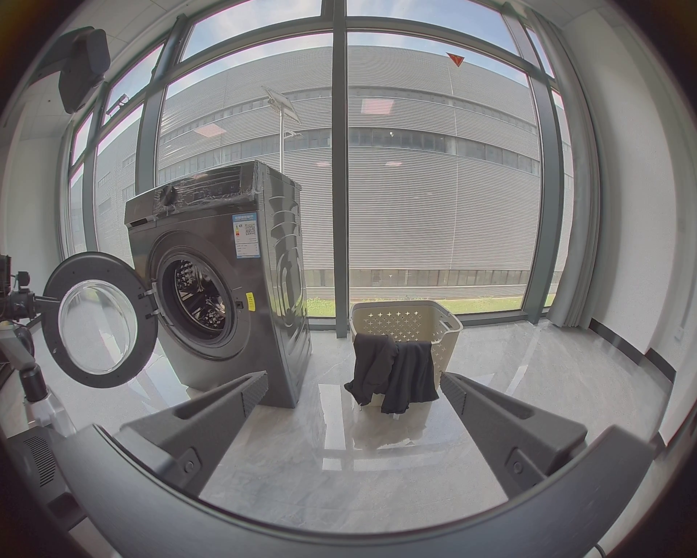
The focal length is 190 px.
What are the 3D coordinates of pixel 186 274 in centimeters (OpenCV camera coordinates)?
(-75.8, -2.2, 71.0)

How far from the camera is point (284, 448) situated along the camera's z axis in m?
0.475

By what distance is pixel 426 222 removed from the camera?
1030 mm

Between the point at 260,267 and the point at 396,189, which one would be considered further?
the point at 396,189

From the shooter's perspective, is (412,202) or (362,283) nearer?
(412,202)

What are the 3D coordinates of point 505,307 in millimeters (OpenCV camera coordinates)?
(1234, 218, 1213)

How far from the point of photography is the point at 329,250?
107.7 cm

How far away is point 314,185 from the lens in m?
0.961

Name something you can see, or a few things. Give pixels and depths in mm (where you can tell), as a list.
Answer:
- wall (639, 218)
- garment (396, 371): 527 mm

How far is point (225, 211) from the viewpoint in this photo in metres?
0.398

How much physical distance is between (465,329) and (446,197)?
2.838ft

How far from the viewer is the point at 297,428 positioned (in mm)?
555

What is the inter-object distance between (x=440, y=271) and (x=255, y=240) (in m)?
1.074

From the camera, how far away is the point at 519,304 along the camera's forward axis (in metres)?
1.205

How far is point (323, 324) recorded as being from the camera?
118.7cm

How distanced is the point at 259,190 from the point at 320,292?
82.7 centimetres

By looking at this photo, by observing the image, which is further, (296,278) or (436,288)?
(436,288)

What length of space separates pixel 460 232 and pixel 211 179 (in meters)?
1.229
